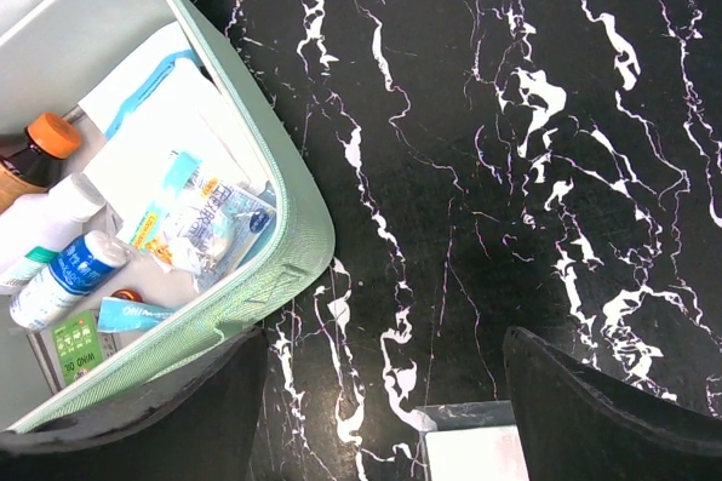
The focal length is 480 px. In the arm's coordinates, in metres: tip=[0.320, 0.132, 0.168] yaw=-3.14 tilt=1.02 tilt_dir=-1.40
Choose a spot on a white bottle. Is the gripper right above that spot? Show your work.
White bottle: pixel (41, 222)
Spot straight below the gripper: (453, 341)
Error right in the image ≈ -0.269 m
Error up in the image ≈ 0.081 m
Image right, in the arm's axes = (cos(yaw), sin(yaw)) = (cos(-3.14), sin(-3.14)) = (-1.000, -0.002)
Image up, in the arm's axes = (-sin(yaw), cos(yaw)) = (0.002, -1.000)
Move = error right × image right + error up × image up = -0.269 × (-1.000, -0.002) + 0.081 × (0.002, -1.000) = (0.269, -0.080) m
New position = tip + move = (0.320, 0.132) + (0.269, -0.080) = (0.589, 0.052) m
Length of the move = √(0.269² + (-0.080)²) = 0.281 m
Lined up (within 0.02 m)? 0.281 ≥ 0.02, so no
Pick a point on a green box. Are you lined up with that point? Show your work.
Green box: pixel (85, 348)
Spot straight below the gripper: (453, 341)
Error right in the image ≈ -0.250 m
Error up in the image ≈ -0.004 m
Image right, in the arm's axes = (cos(yaw), sin(yaw)) = (cos(-3.14), sin(-3.14)) = (-1.000, -0.002)
Image up, in the arm's axes = (-sin(yaw), cos(yaw)) = (0.002, -1.000)
Move = error right × image right + error up × image up = -0.250 × (-1.000, -0.002) + (-0.004) × (0.002, -1.000) = (0.250, 0.005) m
New position = tip + move = (0.320, 0.132) + (0.250, 0.005) = (0.570, 0.137) m
Length of the move = √(0.250² + 0.005²) = 0.250 m
Lined up (within 0.02 m)? 0.250 ≥ 0.02, so no
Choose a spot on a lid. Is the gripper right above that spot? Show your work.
Lid: pixel (76, 198)
Spot straight below the gripper: (453, 341)
Error right in the image ≈ -0.246 m
Error up in the image ≈ 0.097 m
Image right, in the arm's axes = (cos(yaw), sin(yaw)) = (cos(-3.14), sin(-3.14)) = (-1.000, -0.002)
Image up, in the arm's axes = (-sin(yaw), cos(yaw)) = (0.002, -1.000)
Move = error right × image right + error up × image up = -0.246 × (-1.000, -0.002) + 0.097 × (0.002, -1.000) = (0.246, -0.097) m
New position = tip + move = (0.320, 0.132) + (0.246, -0.097) = (0.566, 0.035) m
Length of the move = √(0.246² + (-0.097)²) = 0.264 m
Lined up (within 0.02 m)? 0.264 ≥ 0.02, so no
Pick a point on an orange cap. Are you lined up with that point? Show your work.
Orange cap: pixel (55, 136)
Spot straight below the gripper: (453, 341)
Error right in the image ≈ -0.268 m
Error up in the image ≈ 0.143 m
Image right, in the arm's axes = (cos(yaw), sin(yaw)) = (cos(-3.14), sin(-3.14)) = (-1.000, -0.002)
Image up, in the arm's axes = (-sin(yaw), cos(yaw)) = (0.002, -1.000)
Move = error right × image right + error up × image up = -0.268 × (-1.000, -0.002) + 0.143 × (0.002, -1.000) = (0.268, -0.142) m
New position = tip + move = (0.320, 0.132) + (0.268, -0.142) = (0.588, -0.010) m
Length of the move = √(0.268² + (-0.142)²) = 0.303 m
Lined up (within 0.02 m)? 0.303 ≥ 0.02, so no
